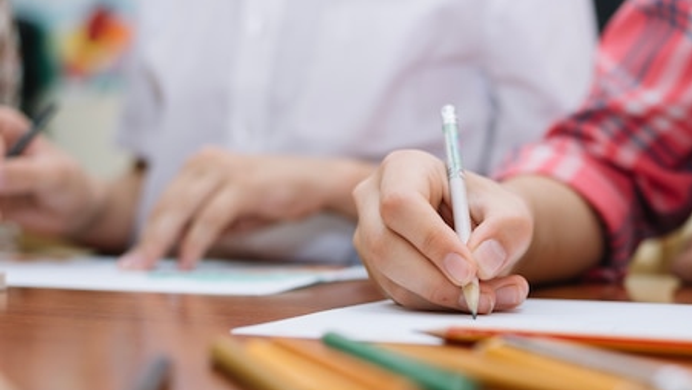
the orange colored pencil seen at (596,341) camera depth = 701 mm.
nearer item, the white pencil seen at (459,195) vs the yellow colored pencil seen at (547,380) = The yellow colored pencil.
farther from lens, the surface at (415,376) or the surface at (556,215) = The surface at (556,215).
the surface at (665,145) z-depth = 1243 mm.
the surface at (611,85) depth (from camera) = 1263 mm.
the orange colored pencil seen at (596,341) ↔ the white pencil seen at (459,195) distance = 207 mm.
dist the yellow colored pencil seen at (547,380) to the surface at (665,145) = 662 mm.
